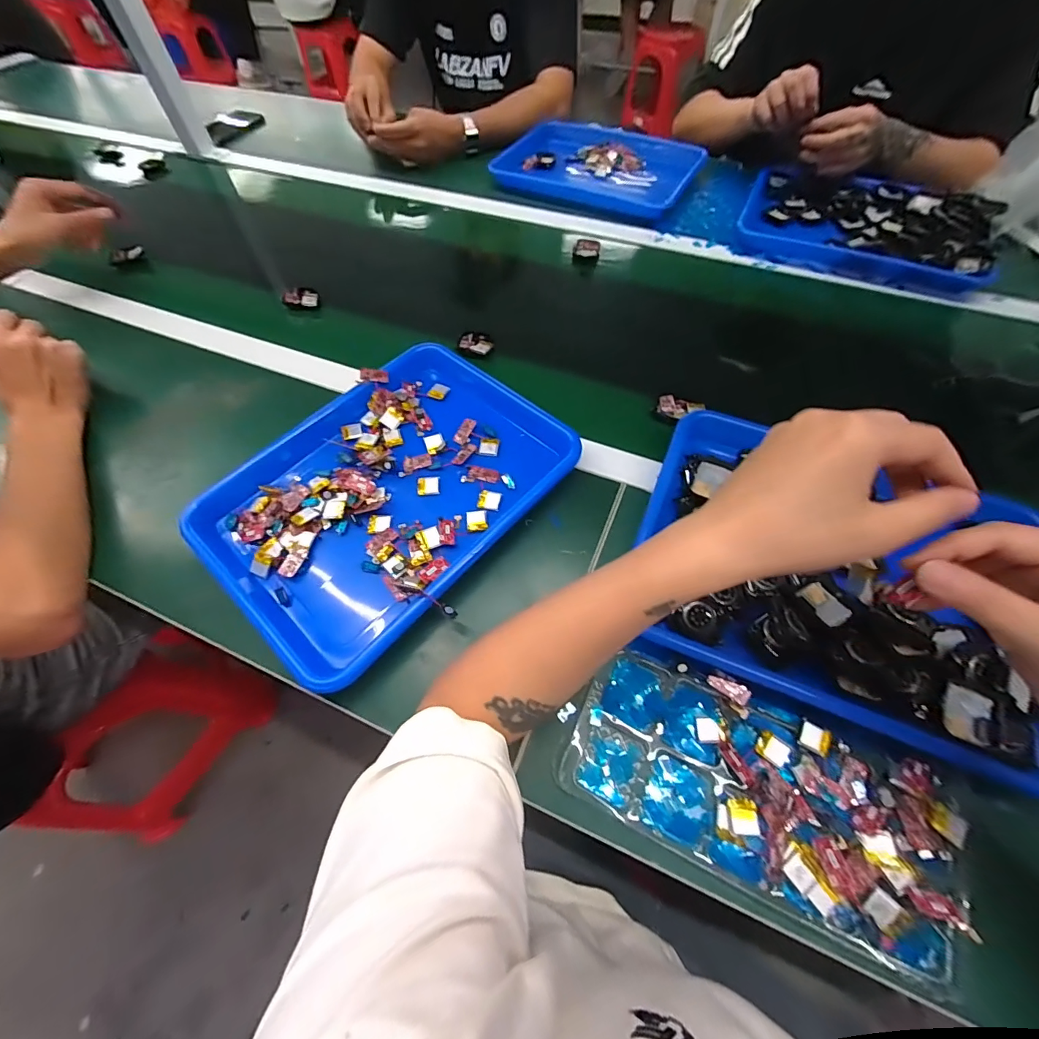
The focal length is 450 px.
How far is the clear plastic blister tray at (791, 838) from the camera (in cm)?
31.4
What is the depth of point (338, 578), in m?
0.418
